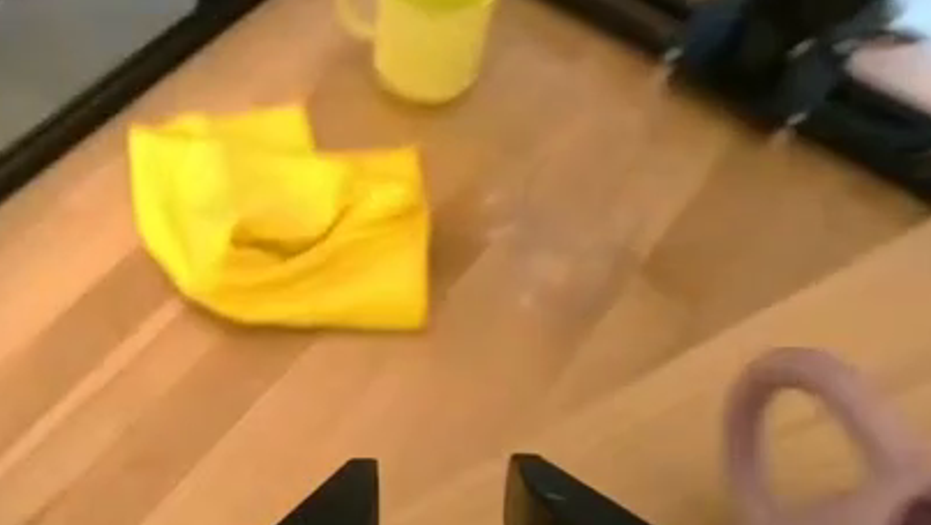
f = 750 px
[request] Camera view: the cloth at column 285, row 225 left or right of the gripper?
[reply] Left
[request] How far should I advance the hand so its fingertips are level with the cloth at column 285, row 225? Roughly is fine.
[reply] About 40 centimeters
